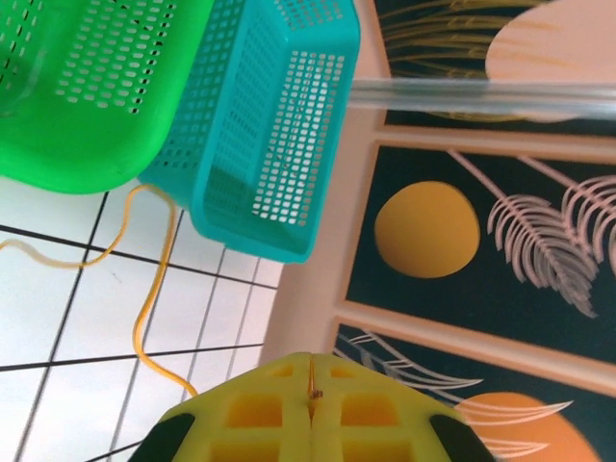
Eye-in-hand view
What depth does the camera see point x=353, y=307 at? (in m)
about 0.692 m
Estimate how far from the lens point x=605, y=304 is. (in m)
about 0.561 m
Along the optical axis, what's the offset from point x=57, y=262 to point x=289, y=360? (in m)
about -0.216 m
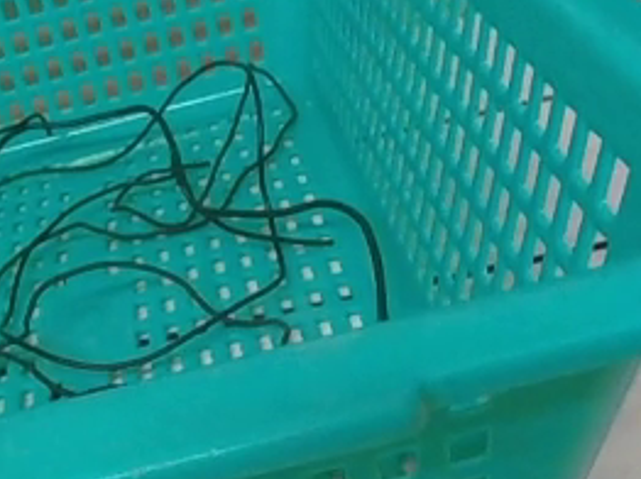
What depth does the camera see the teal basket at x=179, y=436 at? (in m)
about 0.105 m
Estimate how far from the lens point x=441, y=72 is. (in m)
about 0.251 m
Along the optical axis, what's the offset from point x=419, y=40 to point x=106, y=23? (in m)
about 0.140 m
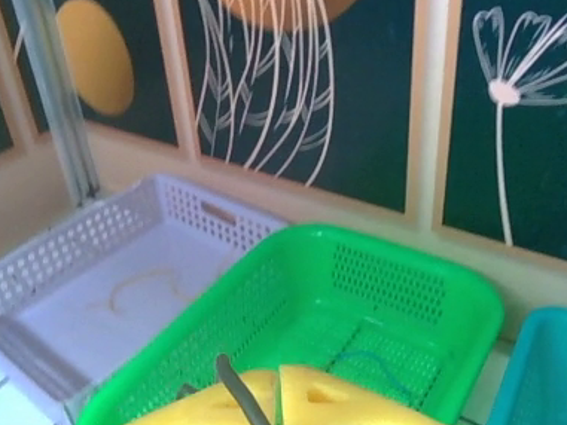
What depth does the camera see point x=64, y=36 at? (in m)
about 0.867 m
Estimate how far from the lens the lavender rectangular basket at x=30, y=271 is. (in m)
about 0.731 m
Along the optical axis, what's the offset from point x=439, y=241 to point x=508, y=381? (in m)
about -0.181 m
